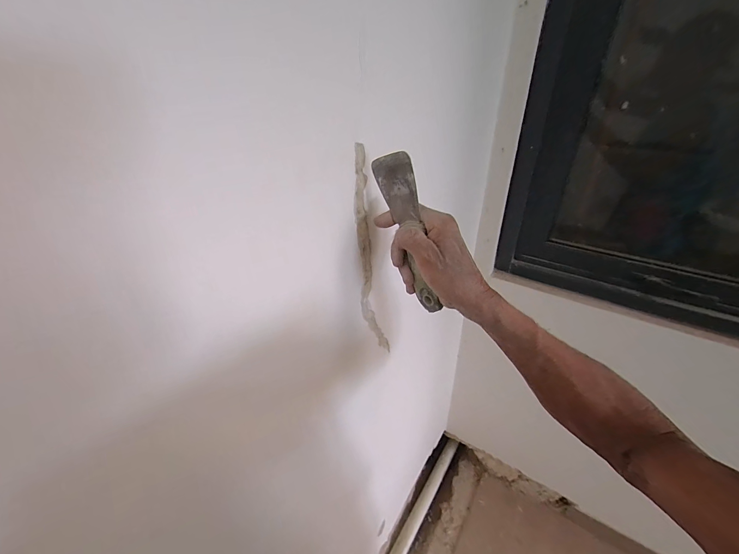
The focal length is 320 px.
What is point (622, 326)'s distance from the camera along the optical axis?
75.0cm

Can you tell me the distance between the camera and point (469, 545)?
3.580 feet

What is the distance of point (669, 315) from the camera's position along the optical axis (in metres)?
0.69

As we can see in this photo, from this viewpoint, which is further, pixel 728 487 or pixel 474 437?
pixel 474 437

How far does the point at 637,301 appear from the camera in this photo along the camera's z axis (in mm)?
725

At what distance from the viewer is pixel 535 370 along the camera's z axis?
34.1cm

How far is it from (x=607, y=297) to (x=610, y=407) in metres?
0.57

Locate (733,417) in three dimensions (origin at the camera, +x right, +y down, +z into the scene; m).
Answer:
(0.793, 0.306, 0.706)

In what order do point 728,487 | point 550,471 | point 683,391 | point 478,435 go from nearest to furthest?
1. point 728,487
2. point 683,391
3. point 550,471
4. point 478,435

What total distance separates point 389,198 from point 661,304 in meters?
0.71

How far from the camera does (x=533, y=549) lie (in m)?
1.08

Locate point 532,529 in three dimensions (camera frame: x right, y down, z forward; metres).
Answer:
(0.562, 0.871, 1.120)

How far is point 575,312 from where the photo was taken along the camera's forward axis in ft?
2.54

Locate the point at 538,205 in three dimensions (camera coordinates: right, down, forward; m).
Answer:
(0.405, -0.170, 0.776)

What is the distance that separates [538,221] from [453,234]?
57.4cm

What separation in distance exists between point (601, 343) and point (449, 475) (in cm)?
84.8

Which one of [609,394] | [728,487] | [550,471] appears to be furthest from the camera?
[550,471]

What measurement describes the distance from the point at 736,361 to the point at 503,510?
87.9cm

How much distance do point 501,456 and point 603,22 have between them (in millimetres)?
1283

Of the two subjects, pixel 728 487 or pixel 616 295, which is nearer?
pixel 728 487

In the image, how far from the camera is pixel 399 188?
344 mm

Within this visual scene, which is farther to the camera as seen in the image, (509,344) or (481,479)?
(481,479)

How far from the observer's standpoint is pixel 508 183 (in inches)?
29.54
